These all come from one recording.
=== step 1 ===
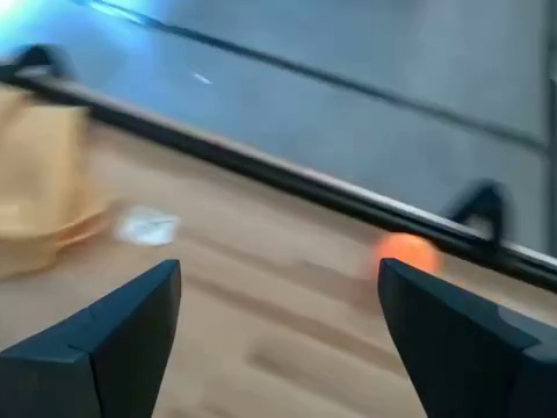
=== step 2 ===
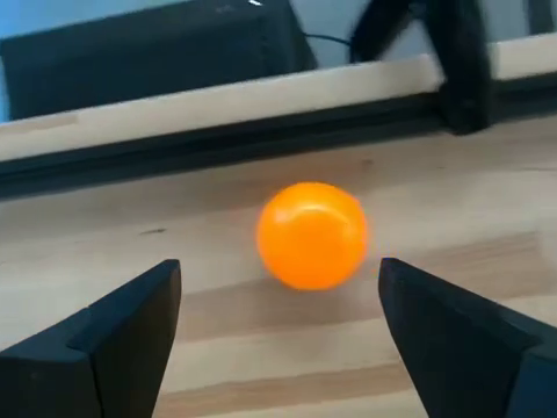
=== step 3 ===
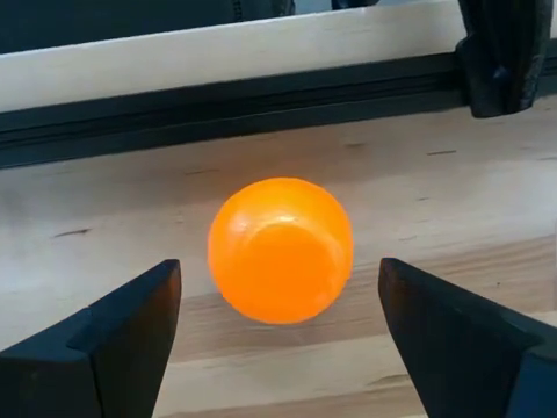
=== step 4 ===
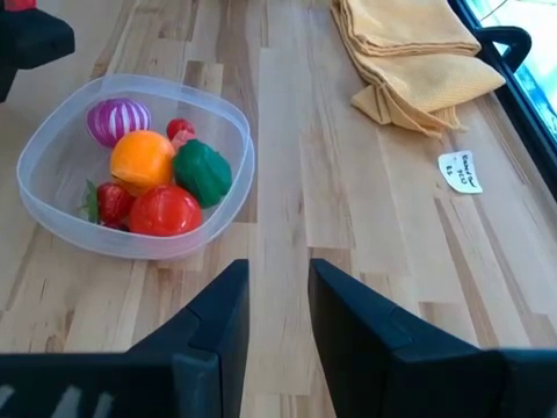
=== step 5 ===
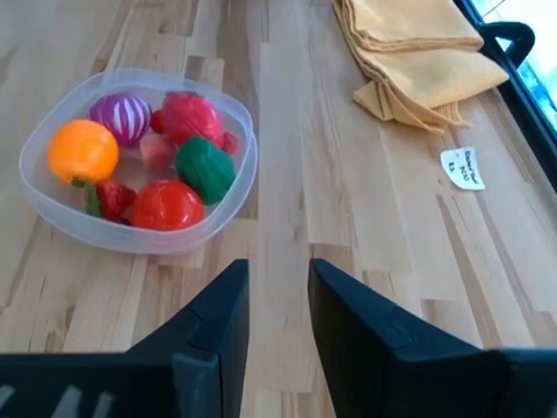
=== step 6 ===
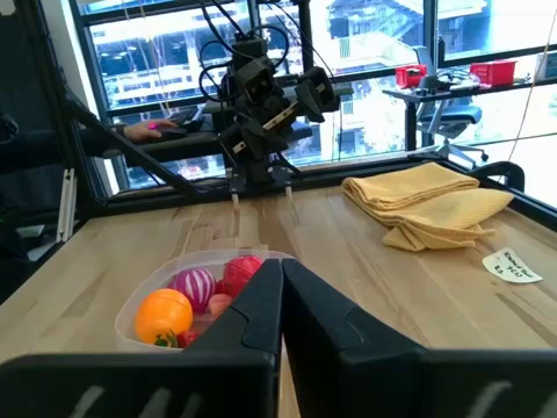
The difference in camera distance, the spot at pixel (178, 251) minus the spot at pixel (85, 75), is -253.2 cm.
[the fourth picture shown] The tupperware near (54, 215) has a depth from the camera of 26.1 cm.
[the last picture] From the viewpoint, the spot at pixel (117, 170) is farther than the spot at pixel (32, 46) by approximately 21.1 cm.
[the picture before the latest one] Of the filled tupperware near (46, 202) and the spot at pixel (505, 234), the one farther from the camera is the spot at pixel (505, 234).
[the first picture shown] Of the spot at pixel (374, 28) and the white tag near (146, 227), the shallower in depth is the white tag near (146, 227).
